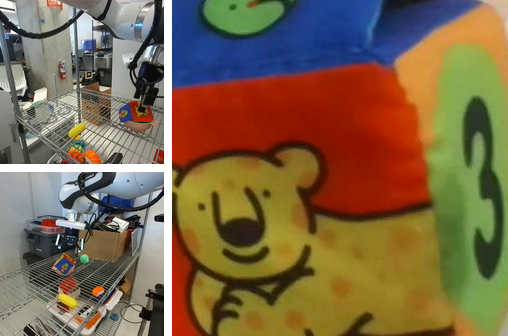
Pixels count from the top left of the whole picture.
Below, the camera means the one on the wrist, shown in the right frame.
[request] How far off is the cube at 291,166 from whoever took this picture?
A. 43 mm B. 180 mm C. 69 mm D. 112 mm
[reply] B. 180 mm
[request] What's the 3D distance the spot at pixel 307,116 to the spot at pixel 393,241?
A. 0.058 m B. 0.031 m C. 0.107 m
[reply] B. 0.031 m
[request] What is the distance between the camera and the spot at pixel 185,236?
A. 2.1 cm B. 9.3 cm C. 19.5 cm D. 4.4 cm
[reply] C. 19.5 cm
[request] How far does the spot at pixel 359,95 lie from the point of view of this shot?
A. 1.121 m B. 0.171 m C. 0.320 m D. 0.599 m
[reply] B. 0.171 m
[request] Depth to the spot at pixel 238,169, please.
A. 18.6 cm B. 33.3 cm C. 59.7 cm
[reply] A. 18.6 cm
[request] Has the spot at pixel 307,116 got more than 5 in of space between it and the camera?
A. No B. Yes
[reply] B. Yes
